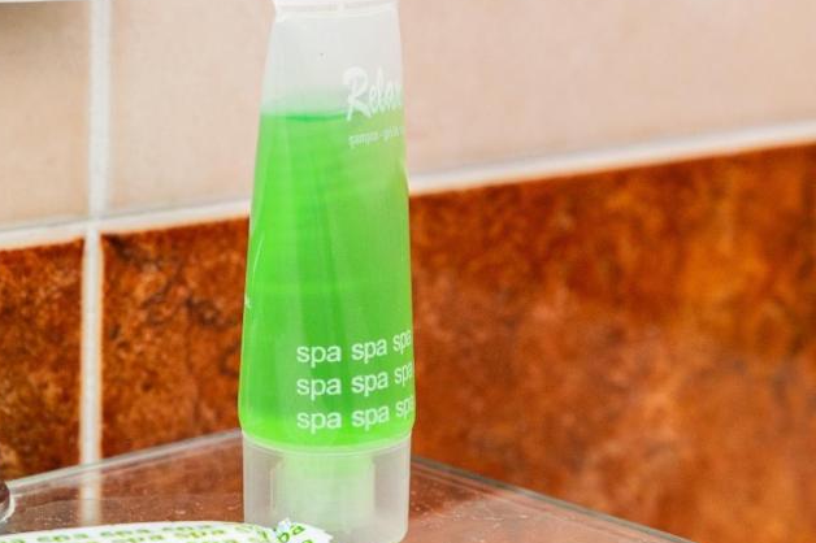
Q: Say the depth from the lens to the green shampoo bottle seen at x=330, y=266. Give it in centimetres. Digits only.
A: 46.6
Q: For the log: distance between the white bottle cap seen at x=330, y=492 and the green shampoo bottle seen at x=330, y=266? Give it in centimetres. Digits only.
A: 4.8
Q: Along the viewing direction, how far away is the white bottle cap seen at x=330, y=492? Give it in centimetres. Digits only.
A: 47.5
